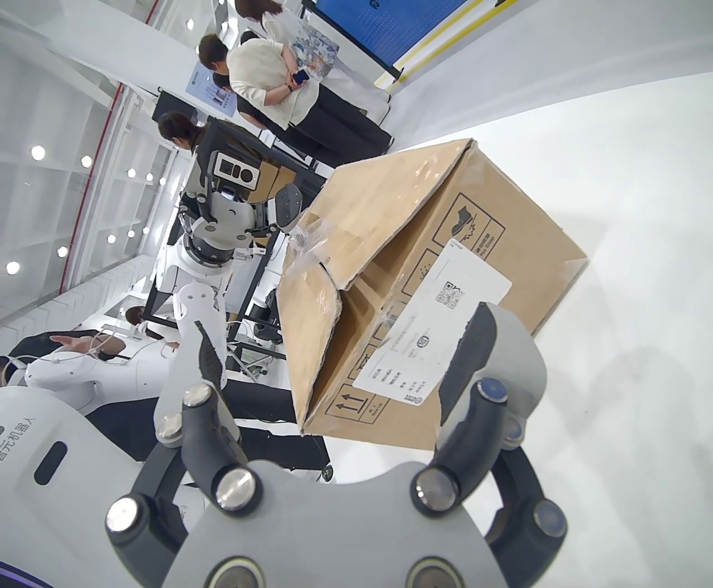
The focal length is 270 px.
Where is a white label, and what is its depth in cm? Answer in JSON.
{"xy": [412, 360], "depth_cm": 21.5}
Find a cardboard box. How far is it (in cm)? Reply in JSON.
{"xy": [365, 264], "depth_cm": 17.9}
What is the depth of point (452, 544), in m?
0.049
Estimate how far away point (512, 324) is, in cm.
8.6
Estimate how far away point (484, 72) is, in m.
1.569
